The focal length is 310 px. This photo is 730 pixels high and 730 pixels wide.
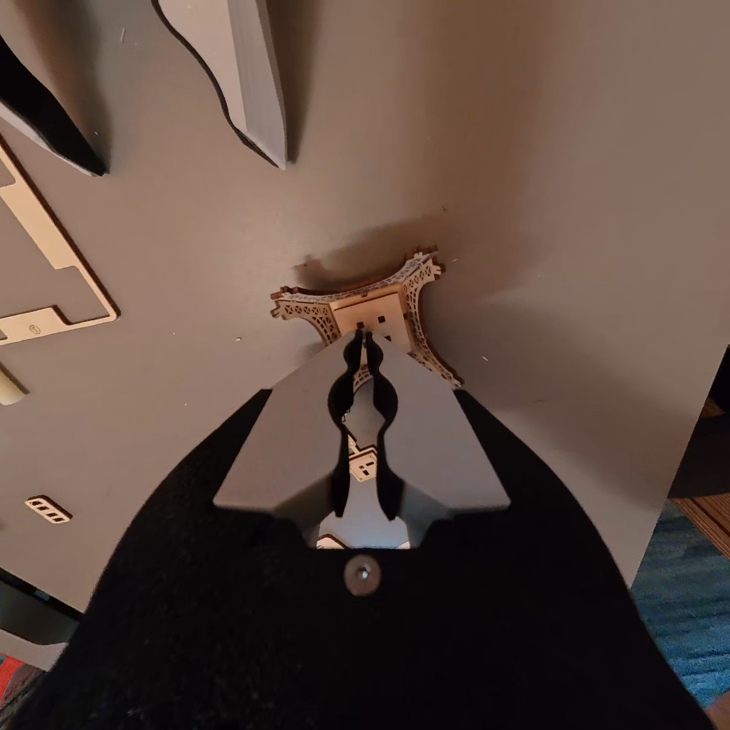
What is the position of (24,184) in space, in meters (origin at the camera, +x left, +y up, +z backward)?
(0.137, 0.073, -0.123)

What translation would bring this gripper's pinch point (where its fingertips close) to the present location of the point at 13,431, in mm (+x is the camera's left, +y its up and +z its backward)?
(224, -57, -43)

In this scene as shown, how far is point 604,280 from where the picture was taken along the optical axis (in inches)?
5.95

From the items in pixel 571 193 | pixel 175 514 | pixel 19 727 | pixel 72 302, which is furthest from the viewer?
pixel 72 302

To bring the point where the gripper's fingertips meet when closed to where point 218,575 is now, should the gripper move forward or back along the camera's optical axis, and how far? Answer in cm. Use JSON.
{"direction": "back", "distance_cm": 10.3}

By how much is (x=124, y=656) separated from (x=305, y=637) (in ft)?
0.080

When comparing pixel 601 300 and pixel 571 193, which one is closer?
pixel 571 193

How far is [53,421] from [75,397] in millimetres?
30

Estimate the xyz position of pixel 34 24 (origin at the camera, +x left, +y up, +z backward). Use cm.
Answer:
(11.0, 11.3, -10.2)

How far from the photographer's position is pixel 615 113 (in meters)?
0.117

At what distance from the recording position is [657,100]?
0.115m

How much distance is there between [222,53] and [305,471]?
4.11 inches

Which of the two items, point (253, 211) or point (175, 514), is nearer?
point (175, 514)

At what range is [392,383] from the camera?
3.91 inches

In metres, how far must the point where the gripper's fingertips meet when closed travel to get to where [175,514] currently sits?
0.108

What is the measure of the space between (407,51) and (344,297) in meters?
0.089

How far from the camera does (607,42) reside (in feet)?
0.349

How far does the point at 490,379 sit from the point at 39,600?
49.4 centimetres

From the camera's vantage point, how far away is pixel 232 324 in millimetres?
161

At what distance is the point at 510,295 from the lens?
15.4 cm

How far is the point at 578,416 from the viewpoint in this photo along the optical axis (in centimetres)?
19.7

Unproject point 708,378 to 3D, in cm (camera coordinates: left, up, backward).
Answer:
(-20.5, -0.8, -18.3)

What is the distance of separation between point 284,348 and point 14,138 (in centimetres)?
13.0

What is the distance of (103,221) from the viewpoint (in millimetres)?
133

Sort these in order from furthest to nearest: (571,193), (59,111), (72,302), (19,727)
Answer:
(72,302), (571,193), (59,111), (19,727)

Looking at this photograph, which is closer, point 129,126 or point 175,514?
point 175,514

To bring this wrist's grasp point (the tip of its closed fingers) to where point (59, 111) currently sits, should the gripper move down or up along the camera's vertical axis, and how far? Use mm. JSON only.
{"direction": "up", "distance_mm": 69}
